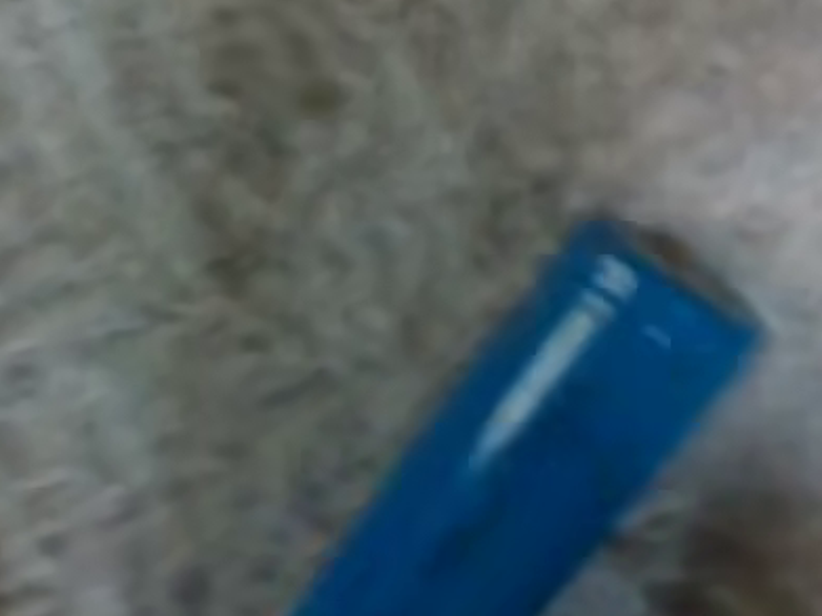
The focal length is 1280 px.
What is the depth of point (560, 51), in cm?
10.6
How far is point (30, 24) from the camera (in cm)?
11.5
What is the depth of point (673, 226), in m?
0.108
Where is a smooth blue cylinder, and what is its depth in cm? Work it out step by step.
Location: (598, 375)
Endpoints: (383, 490), (539, 611)
Size in the image = sqrt((539 - 383)**2 + (611 - 490)**2) = 197 px
Actual size ~ 1.6 cm
Depth = focal length * actual size / size in the image = 1280 * 1.6 / 197 = 10.4 cm
